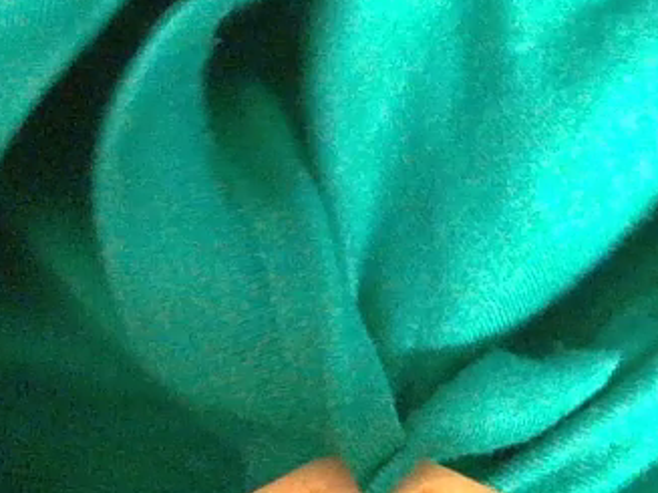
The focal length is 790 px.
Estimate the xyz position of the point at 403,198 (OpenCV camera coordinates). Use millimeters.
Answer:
(10, -6, 101)

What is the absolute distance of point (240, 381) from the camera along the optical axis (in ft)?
0.330

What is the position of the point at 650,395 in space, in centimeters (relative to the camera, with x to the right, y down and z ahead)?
(4.2, 1.9, 10.2)

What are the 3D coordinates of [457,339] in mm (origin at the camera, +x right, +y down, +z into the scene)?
(16, 12, 100)

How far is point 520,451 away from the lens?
0.102m

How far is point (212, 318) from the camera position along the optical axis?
0.326 feet

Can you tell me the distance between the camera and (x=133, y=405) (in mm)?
112

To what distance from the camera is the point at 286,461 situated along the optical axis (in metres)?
0.103

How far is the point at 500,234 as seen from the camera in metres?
0.098

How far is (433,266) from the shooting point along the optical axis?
99 mm

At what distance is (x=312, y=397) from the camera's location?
0.324ft

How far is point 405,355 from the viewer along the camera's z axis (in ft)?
0.328
